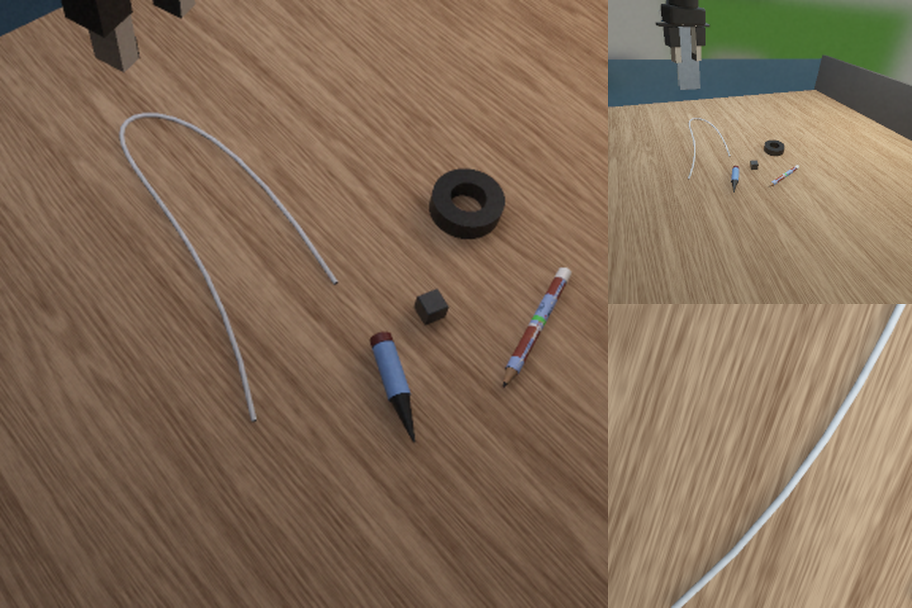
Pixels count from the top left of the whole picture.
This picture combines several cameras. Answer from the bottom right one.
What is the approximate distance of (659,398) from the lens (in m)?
0.335

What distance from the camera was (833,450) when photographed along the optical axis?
329 millimetres

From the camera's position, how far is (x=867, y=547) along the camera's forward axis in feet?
1.125

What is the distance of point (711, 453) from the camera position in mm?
340

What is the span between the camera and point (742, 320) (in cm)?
31.6

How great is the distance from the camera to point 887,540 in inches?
13.38

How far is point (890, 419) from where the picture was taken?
319 millimetres
